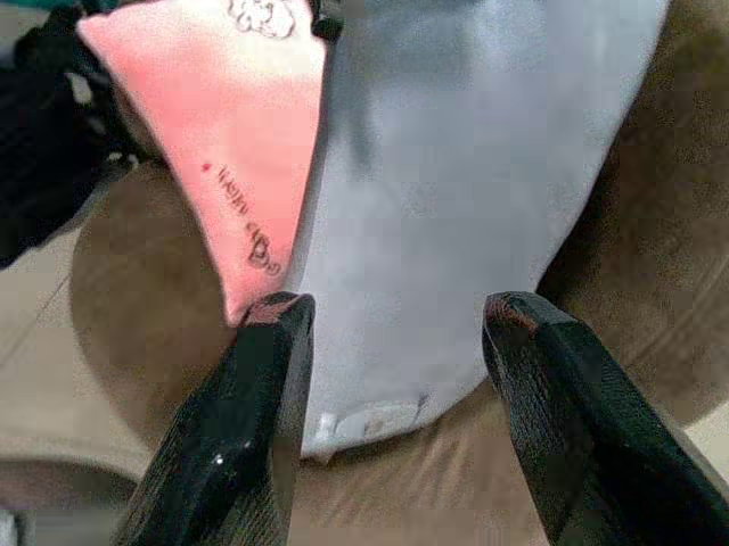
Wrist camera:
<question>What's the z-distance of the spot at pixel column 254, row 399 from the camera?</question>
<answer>approximately 63mm</answer>
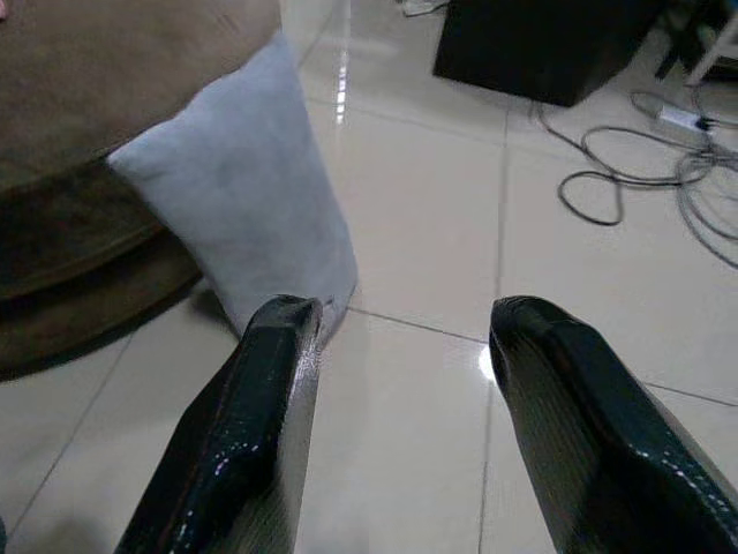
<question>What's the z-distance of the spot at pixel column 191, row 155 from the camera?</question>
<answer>approximately 450mm</answer>
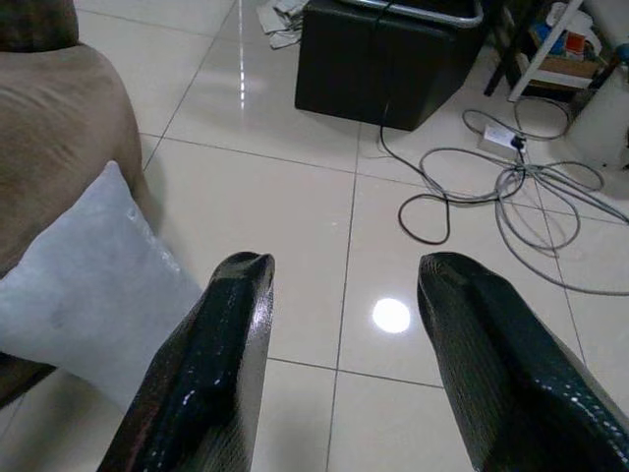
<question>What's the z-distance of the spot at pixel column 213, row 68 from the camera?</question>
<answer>approximately 1260mm</answer>
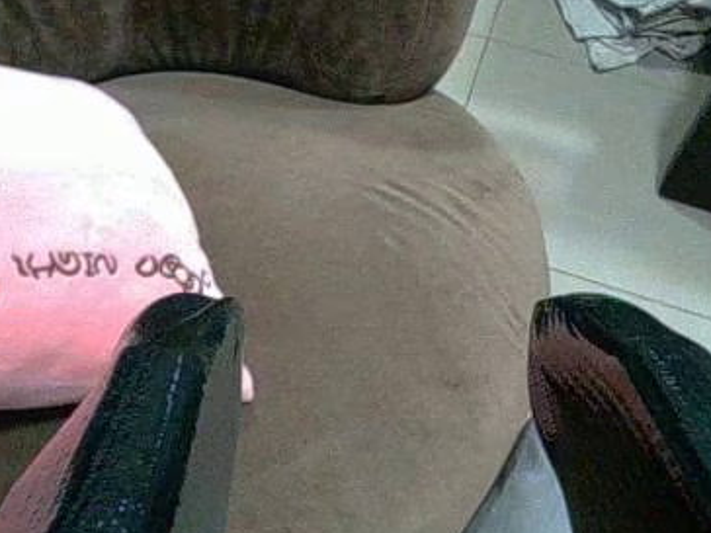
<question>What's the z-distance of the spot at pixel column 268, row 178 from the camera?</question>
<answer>approximately 646mm</answer>
